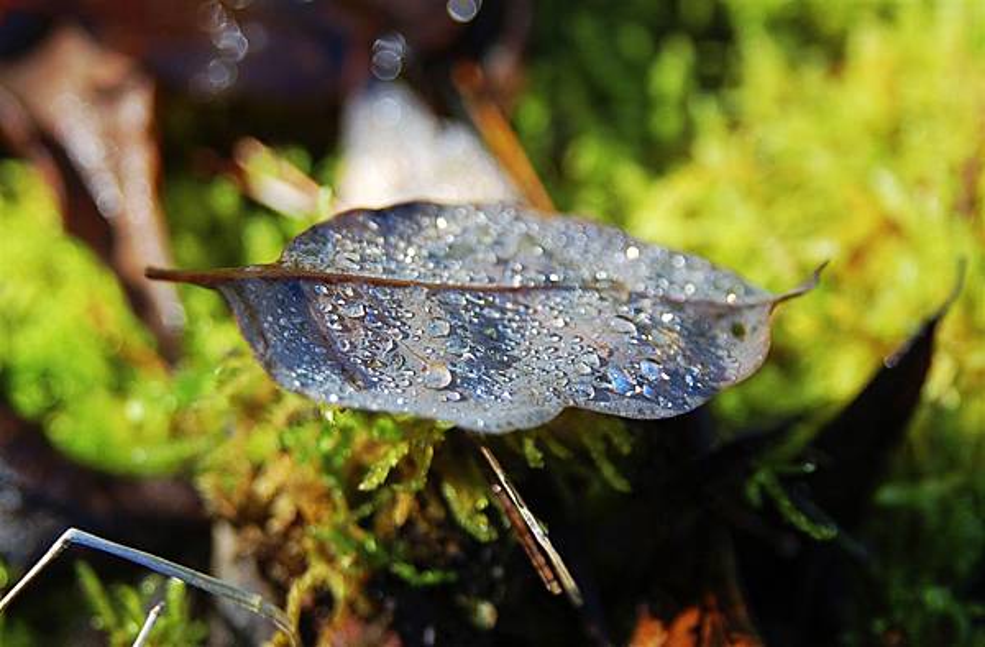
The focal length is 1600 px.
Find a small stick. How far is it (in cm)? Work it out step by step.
Location: (532, 534)
Edge pixels: (480, 445), (575, 605)
Apparent size = √((575 - 480)² + (605 - 445)²) = 186 px
Actual size ≈ 1.4 cm
Depth = focal length · actual size / apparent size = 1600 · 1.4 / 186 = 12.0 cm
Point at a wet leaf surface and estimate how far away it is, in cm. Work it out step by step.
Location: (493, 316)
Edge pixels: (148, 271), (769, 335)
Apparent size = √((769 - 148)² + (335 - 271)²) = 624 px
Actual size ≈ 4.7 cm
Depth = focal length · actual size / apparent size = 1600 · 4.7 / 624 = 12.1 cm
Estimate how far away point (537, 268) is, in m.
0.13
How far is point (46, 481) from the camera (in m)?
0.15
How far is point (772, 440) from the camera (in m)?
0.14
